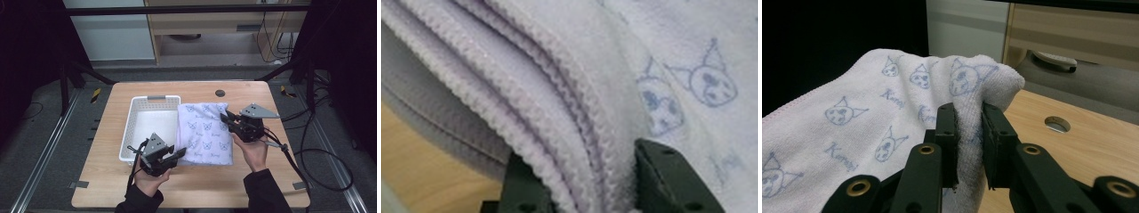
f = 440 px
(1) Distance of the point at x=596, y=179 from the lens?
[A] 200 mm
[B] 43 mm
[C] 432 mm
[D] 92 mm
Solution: D
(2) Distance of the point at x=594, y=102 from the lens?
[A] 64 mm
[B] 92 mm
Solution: B
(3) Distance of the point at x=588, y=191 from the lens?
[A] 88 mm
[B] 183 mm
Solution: A
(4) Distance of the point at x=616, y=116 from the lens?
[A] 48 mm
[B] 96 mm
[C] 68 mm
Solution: B
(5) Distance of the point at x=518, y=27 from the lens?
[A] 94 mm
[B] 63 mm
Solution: A
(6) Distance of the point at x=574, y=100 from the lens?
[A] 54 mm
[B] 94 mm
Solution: B
